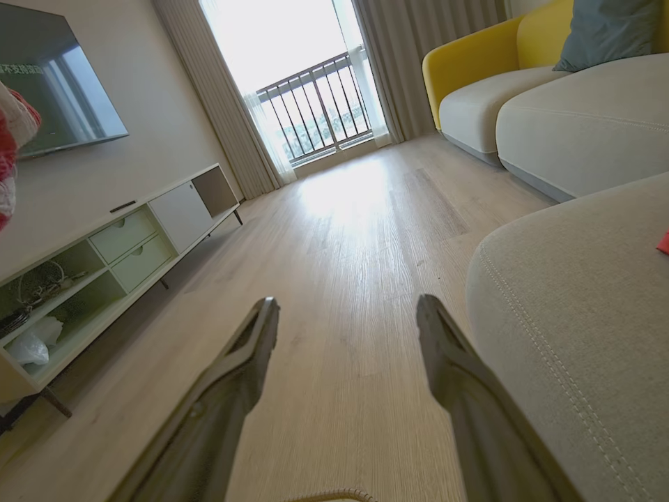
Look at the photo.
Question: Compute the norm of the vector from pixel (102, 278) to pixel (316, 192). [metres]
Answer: 1.64 m

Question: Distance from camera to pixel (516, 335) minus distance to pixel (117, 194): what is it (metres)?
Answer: -1.71 m

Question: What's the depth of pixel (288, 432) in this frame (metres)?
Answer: 0.75 m

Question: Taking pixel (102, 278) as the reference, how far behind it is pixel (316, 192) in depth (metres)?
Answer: 1.29 m

